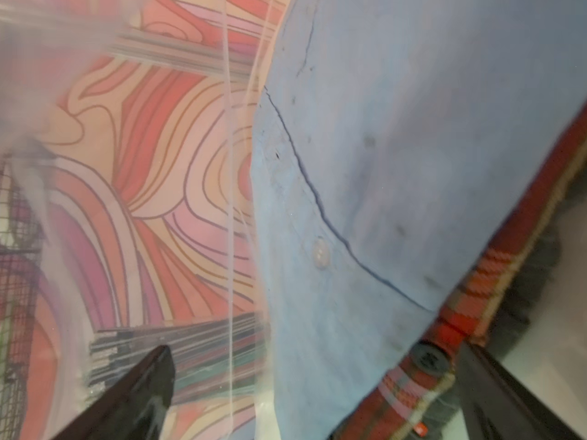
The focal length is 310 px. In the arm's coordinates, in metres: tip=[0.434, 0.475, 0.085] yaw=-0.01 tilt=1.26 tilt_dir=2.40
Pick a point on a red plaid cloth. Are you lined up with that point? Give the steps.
Red plaid cloth: pixel (456, 321)
Where the gripper would land if lowered straight down: (395, 353)
Gap right in the image ~ 0.020 m
Gap up in the image ~ 0.012 m
Image right, in the arm's axes = (cos(yaw), sin(yaw)) = (cos(-0.01), sin(-0.01)) = (1.000, -0.010)
Image up, in the arm's axes = (-sin(yaw), cos(yaw)) = (0.010, 1.000)
Move = gap right * image right + gap up * image up = 0.020 * (1.000, -0.010) + 0.012 * (0.010, 1.000) = (0.020, 0.012) m
Target = tip + move = (0.434, 0.475) + (0.020, 0.012) = (0.454, 0.487) m
Distance to move = sqrt(0.020**2 + 0.012**2) = 0.023 m
Lined up (within 0.02 m)? 0.023 >= 0.02, so no
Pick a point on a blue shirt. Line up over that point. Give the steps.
Blue shirt: pixel (442, 102)
Where the gripper would land if lowered straight down: (395, 353)
Gap right in the image ~ 0.036 m
Gap up in the image ~ 0.069 m
Image right, in the arm's axes = (cos(yaw), sin(yaw)) = (cos(-0.01), sin(-0.01)) = (1.000, -0.010)
Image up, in the arm's axes = (-sin(yaw), cos(yaw)) = (0.010, 1.000)
Move = gap right * image right + gap up * image up = 0.036 * (1.000, -0.010) + 0.069 * (0.010, 1.000) = (0.037, 0.069) m
Target = tip + move = (0.434, 0.475) + (0.037, 0.069) = (0.471, 0.544) m
Distance to move = sqrt(0.037**2 + 0.069**2) = 0.078 m
Lined up to begin with (within 0.02 m)? 0.078 >= 0.02, so no
